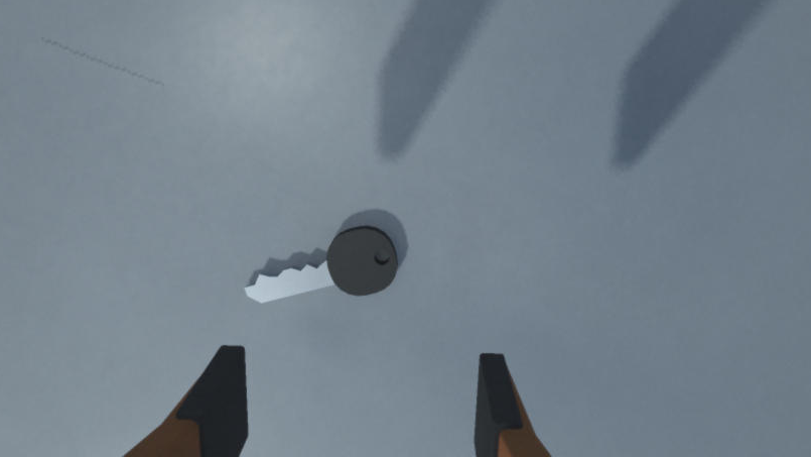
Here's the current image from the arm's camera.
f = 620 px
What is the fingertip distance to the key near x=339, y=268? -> 4.1 cm
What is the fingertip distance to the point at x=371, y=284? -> 3.8 cm
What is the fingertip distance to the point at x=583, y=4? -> 10.7 cm
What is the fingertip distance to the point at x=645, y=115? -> 9.9 cm
